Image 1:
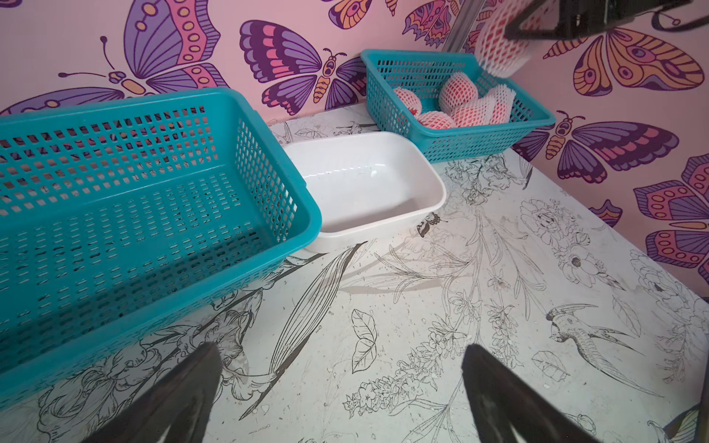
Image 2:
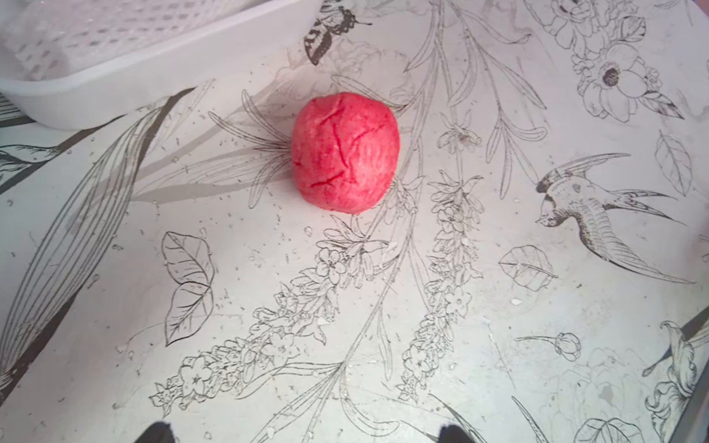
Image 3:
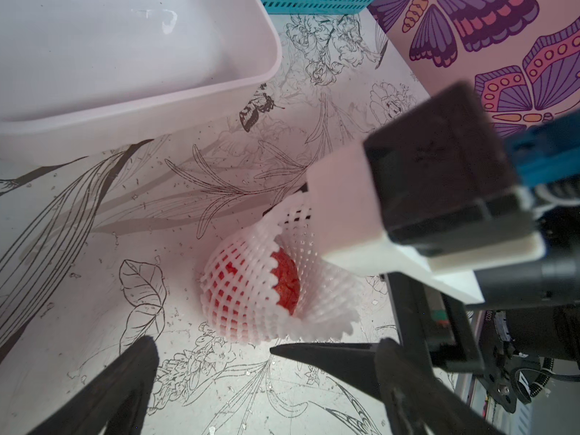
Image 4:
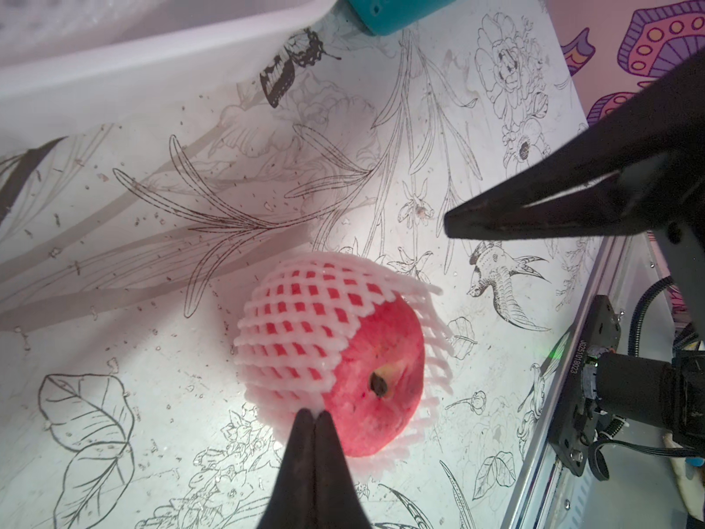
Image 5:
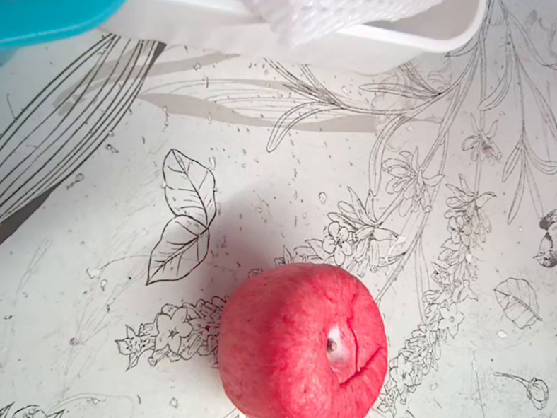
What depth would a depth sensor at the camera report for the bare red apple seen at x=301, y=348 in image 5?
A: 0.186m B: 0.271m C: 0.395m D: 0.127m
A
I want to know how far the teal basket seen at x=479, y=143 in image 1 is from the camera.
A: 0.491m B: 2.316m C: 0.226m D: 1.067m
A
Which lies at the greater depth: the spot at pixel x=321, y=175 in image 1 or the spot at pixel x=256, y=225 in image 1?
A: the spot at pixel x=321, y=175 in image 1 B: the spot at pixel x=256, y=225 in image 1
A
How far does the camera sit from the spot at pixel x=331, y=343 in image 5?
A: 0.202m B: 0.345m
A
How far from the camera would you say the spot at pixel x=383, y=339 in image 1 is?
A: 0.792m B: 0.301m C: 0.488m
B
